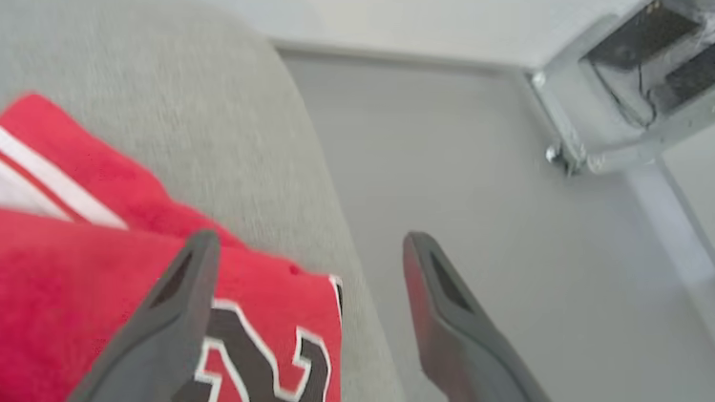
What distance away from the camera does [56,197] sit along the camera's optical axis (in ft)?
0.578

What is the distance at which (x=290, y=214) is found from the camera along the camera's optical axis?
0.870 ft

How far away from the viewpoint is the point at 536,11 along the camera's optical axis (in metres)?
0.745

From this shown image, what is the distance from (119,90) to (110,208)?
0.335ft

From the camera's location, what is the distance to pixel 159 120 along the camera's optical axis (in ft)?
0.842

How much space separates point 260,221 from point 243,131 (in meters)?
0.063

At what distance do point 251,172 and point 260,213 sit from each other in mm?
28

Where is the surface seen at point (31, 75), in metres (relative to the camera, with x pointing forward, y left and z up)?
(0.233, 0.176, 0.068)

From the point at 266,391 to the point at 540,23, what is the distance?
2.511 feet

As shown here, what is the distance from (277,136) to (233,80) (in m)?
0.050

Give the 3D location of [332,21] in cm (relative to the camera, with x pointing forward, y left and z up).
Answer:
(64.3, 3.6, 24.7)

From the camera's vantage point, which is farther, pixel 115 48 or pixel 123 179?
pixel 115 48

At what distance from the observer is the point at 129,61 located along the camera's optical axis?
0.889ft

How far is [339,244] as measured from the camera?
270mm

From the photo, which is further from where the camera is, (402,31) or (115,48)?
(402,31)

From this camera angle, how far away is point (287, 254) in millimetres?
250

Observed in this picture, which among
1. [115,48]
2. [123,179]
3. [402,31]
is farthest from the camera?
[402,31]

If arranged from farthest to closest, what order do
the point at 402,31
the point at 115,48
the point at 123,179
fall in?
the point at 402,31, the point at 115,48, the point at 123,179

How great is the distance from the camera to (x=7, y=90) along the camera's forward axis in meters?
0.222

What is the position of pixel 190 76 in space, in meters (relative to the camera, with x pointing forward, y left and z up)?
(0.286, 0.106, 0.079)

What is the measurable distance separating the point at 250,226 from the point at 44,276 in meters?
0.110

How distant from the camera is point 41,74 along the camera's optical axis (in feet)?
0.778
